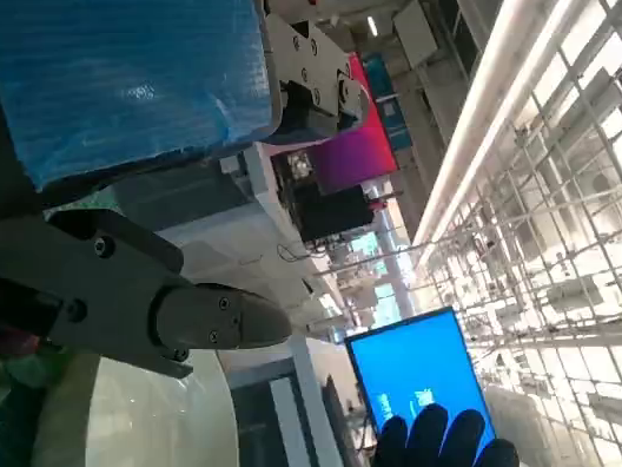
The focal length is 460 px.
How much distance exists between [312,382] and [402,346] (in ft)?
0.958

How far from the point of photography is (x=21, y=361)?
25.8 cm

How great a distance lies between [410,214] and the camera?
17.780 ft

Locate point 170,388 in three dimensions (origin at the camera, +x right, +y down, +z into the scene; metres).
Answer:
(-0.135, 0.148, 0.432)

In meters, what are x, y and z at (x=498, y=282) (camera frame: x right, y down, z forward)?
(2.145, 0.562, 5.381)

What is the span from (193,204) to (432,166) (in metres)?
3.939

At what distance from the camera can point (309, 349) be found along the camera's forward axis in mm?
1343

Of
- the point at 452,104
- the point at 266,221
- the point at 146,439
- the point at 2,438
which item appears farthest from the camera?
the point at 452,104

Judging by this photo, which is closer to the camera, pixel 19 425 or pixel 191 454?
pixel 19 425

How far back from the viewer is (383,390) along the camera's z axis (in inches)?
54.20

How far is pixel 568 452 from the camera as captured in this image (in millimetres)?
5214

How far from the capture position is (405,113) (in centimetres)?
539.5

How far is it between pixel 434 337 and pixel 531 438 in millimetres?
4998

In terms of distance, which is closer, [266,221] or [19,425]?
[19,425]

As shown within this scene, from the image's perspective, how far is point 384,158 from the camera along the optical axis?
2201 millimetres

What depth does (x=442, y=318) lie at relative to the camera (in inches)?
53.79

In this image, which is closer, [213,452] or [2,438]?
[2,438]

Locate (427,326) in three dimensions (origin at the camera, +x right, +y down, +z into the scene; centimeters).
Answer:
(34.0, 27.2, 137.1)

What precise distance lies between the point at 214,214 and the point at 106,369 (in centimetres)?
153.7

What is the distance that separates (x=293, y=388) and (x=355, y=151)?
49.04 inches

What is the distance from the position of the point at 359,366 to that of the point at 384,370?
74 millimetres

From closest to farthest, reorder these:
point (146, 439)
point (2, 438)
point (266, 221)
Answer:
point (2, 438), point (146, 439), point (266, 221)

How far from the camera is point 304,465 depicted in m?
1.234
